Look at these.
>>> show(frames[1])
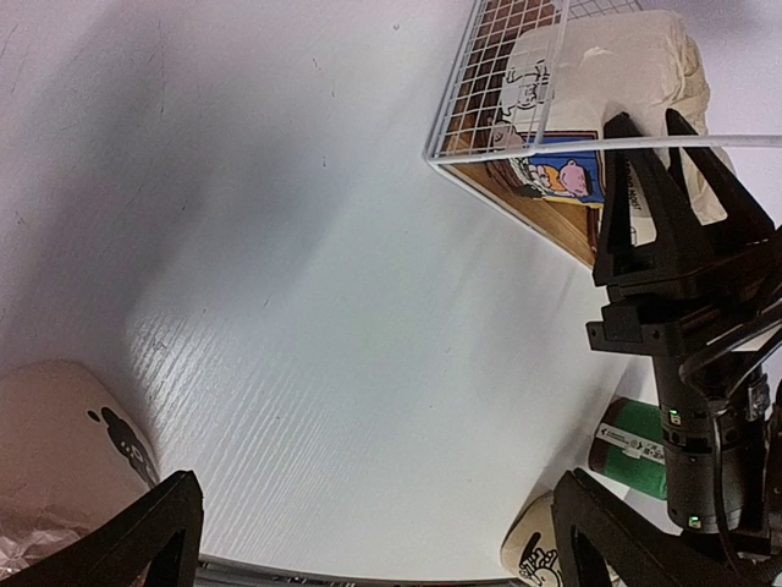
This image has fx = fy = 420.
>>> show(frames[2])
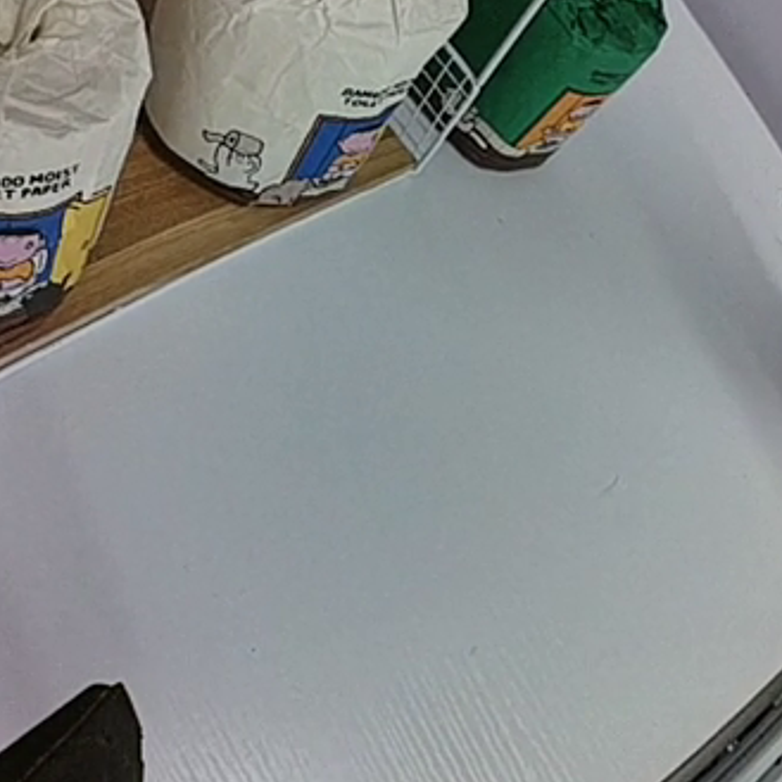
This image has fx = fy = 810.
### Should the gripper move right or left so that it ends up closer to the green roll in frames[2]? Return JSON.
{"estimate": "right"}

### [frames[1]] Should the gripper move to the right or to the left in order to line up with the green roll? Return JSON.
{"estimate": "right"}

